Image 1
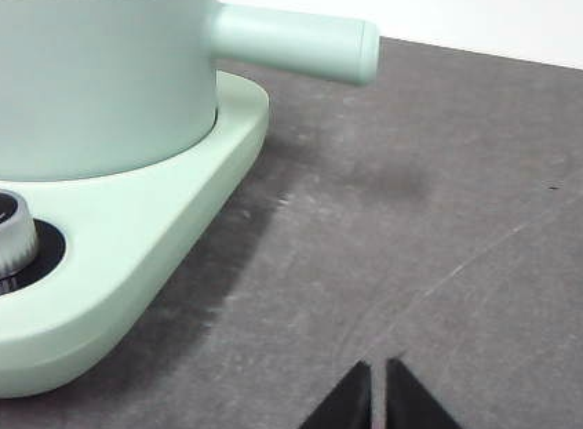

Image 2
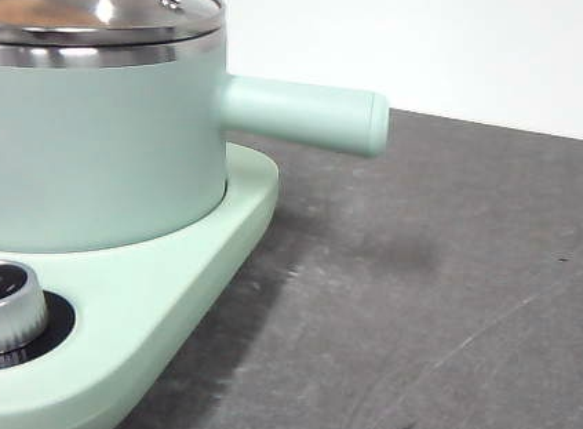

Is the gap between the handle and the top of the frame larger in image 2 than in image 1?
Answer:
Yes.
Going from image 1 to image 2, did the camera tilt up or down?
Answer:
Up.
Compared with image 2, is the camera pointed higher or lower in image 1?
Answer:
Lower.
